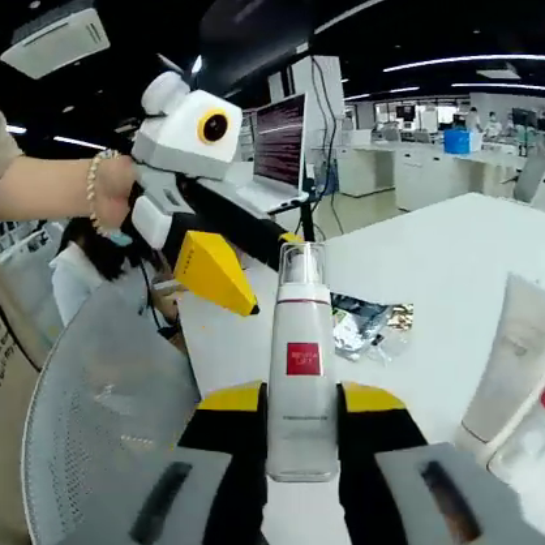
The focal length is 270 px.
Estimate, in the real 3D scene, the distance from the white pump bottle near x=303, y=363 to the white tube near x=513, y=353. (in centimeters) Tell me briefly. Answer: Around 15.1 centimeters.
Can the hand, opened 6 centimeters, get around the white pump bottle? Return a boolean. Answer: true
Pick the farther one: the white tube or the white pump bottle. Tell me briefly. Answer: The white tube is the more distant one.
